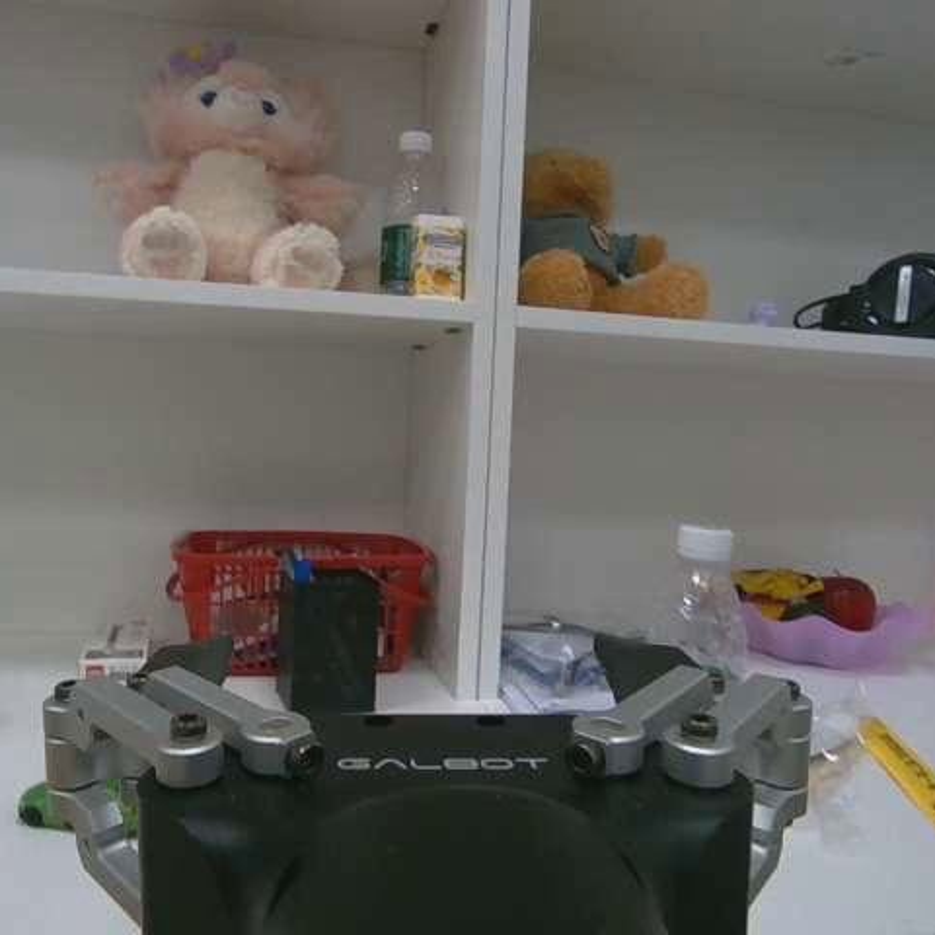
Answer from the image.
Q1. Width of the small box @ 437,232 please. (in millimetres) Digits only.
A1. 45

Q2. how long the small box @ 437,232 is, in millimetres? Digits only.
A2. 70

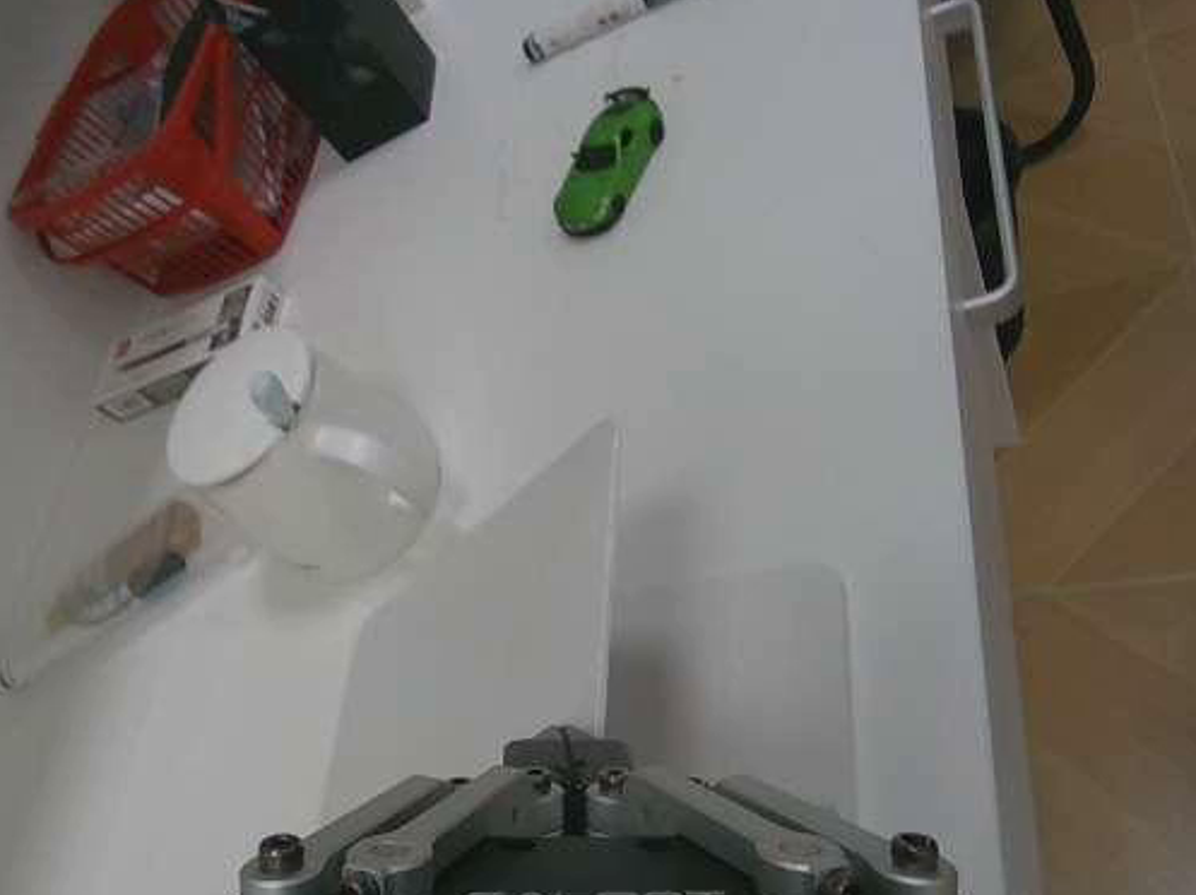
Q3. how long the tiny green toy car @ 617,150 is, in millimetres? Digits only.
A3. 87

